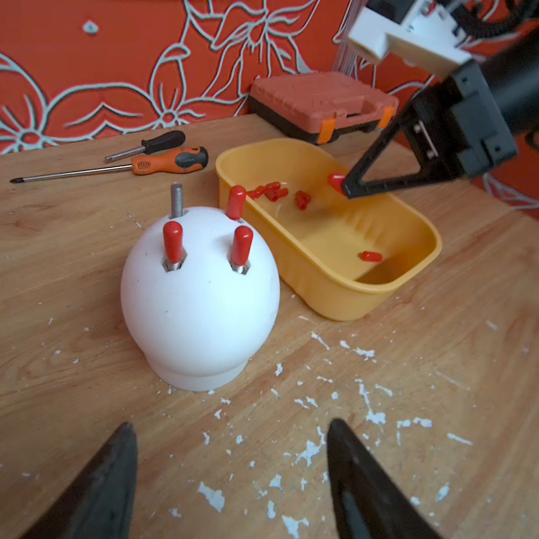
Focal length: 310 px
the orange-handled screwdriver depth (from camera) = 436 mm
left or right from the jaws to the orange-handled screwdriver = left
tool tip to the yellow tray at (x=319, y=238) along axis = 299 mm
Up/down to aim the gripper at the orange-handled screwdriver (camera frame) = up
the yellow tray L/R of the jaws = right
